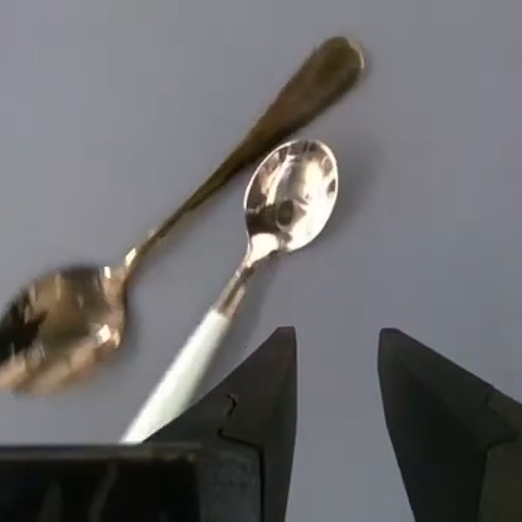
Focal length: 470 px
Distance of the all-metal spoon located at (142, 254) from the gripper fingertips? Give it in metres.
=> 0.095m
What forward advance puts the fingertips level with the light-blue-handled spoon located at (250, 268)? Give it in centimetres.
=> 6.2cm
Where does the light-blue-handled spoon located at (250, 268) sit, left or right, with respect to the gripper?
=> left
